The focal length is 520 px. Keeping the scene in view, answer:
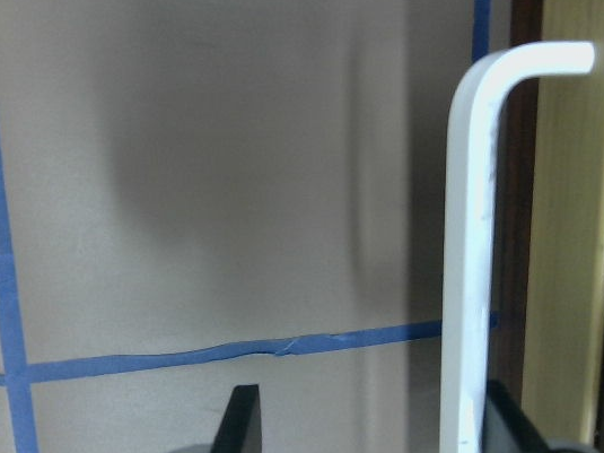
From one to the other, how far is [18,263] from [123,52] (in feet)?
0.357

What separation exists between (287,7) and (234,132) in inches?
2.58

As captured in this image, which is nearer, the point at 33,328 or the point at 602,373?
the point at 602,373

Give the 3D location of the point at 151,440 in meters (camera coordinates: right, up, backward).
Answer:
(-0.079, -0.112, -0.280)

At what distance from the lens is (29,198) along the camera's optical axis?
0.244 metres

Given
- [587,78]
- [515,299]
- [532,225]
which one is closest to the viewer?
[587,78]

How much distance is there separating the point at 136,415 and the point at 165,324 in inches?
2.00

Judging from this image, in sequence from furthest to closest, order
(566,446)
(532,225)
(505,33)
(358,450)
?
(358,450) → (505,33) → (532,225) → (566,446)

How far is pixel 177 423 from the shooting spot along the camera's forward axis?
0.923 ft

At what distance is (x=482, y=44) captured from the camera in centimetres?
27.8

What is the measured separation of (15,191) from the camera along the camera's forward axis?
0.242 meters

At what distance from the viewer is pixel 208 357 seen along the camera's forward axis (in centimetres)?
27.8

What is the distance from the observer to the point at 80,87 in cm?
23.9

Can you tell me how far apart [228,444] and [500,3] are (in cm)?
26.1

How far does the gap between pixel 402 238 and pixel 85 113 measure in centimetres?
17.2

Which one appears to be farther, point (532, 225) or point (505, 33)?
point (505, 33)

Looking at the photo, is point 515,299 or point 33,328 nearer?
point 515,299

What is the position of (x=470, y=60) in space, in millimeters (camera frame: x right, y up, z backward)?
(91, 90, -279)

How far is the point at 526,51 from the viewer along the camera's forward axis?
0.128 m

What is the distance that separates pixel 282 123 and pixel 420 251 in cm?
10.6

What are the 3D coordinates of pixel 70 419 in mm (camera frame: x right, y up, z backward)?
(-116, -97, -268)

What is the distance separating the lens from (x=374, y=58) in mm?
267

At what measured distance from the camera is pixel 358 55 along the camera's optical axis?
26.5 centimetres
